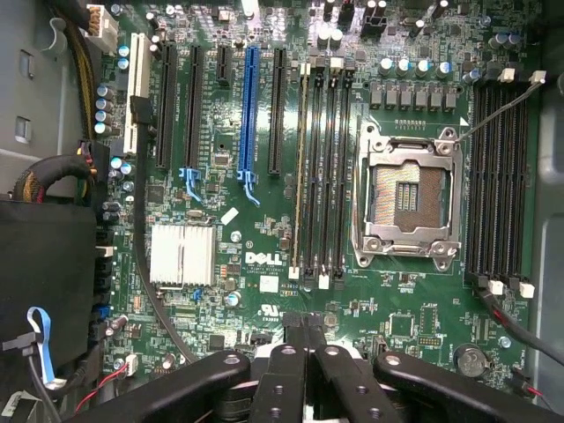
in camera coordinates (x right, y down, z forward), what is the position of the silver heatsink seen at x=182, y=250? use cm. Answer: -6.9, 2.5, 24.4
Find the processor socket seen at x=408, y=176 in the camera frame (x right, y down, z forward) and report its coordinates in cm. Answer: 9.0, -2.8, 24.5
